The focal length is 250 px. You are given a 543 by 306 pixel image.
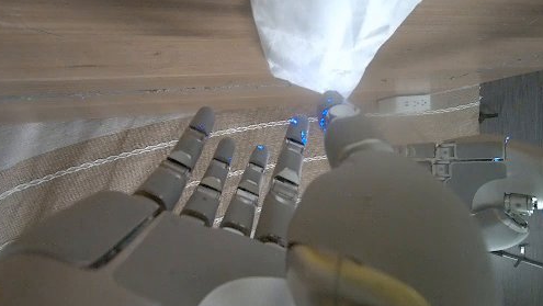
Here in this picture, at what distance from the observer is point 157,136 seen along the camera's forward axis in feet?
1.987

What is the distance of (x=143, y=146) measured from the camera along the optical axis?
23.43 inches

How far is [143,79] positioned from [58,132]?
1.389 ft

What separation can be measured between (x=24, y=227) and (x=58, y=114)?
29.5 centimetres

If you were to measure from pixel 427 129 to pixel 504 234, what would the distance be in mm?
572

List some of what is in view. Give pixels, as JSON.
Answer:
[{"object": "white tissue paper", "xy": [343, 13]}]

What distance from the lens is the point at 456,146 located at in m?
0.325

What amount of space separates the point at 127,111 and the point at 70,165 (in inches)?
8.15

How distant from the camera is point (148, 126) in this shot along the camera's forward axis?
0.600m

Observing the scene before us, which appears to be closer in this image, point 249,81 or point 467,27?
point 467,27

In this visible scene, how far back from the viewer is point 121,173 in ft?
1.901

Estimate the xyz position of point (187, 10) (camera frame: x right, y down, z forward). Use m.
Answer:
(-0.055, -0.085, 0.161)

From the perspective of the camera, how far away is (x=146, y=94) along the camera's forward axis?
381 millimetres

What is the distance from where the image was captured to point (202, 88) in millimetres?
380

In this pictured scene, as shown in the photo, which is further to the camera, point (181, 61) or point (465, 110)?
point (465, 110)

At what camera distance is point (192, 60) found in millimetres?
259

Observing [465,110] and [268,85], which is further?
[465,110]

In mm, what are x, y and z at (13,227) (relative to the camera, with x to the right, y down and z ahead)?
(-599, 160, 516)
